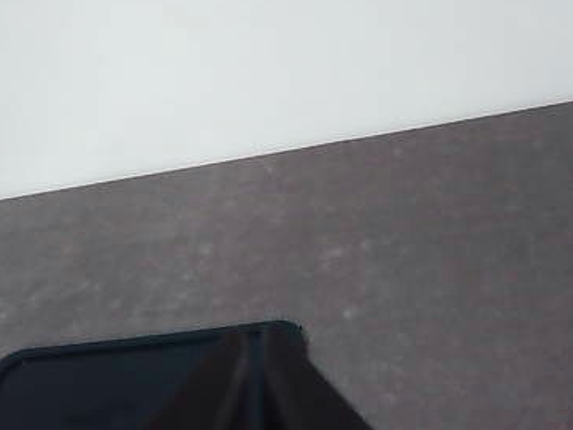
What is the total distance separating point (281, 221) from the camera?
0.706 meters

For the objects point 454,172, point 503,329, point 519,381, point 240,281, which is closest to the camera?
point 519,381

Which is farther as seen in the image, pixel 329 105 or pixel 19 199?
pixel 19 199

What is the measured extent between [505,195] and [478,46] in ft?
0.592

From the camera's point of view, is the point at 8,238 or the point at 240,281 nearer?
the point at 240,281

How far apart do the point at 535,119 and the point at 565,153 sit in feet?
0.239

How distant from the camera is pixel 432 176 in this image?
0.709 metres

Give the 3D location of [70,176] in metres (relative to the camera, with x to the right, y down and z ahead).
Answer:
(-0.265, -0.047, 0.865)

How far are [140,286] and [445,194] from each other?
30.0 cm

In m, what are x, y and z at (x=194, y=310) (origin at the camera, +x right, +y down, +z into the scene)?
(-0.080, 0.083, 0.625)

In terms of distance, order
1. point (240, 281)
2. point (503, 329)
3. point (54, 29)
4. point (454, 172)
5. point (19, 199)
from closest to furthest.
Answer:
point (503, 329)
point (240, 281)
point (454, 172)
point (54, 29)
point (19, 199)

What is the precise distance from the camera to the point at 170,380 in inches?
22.04

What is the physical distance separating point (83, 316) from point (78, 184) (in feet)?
0.861

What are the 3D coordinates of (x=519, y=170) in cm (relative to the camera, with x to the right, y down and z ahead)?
(22.0, -4.2, 68.7)

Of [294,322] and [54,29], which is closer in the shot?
[294,322]

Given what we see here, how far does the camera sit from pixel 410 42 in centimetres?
75.0

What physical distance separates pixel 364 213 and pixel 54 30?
1.294 feet

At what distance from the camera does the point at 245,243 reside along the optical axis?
0.689 meters

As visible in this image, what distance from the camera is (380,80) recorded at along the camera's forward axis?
77.3 cm

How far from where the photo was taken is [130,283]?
2.226 ft

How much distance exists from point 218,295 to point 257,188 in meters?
0.169

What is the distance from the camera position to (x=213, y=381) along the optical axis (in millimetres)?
101

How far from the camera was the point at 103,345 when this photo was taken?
0.607 meters
